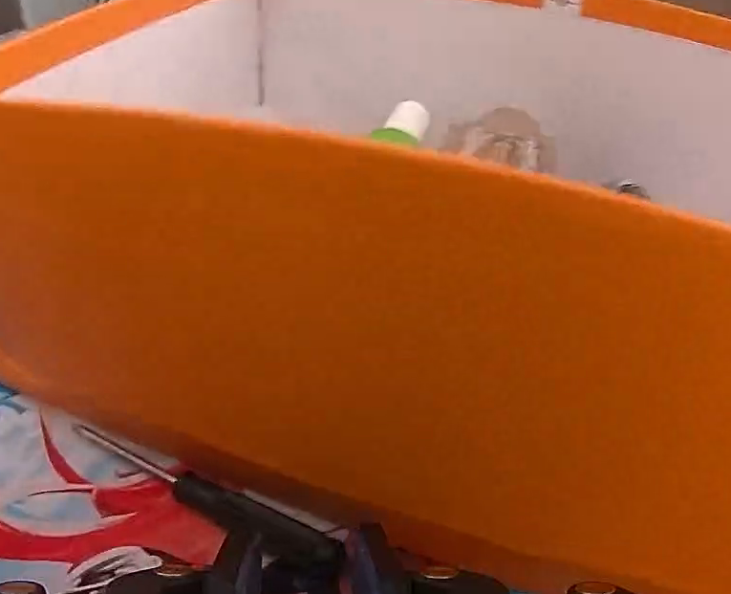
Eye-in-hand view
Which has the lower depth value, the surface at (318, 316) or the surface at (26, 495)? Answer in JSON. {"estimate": "surface at (318, 316)"}
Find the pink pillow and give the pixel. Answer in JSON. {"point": null}
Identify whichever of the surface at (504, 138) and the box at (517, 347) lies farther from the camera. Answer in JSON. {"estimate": "surface at (504, 138)"}
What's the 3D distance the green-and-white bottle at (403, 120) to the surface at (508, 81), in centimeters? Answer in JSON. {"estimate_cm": 4.8}
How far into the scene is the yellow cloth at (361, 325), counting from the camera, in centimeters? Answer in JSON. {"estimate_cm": null}
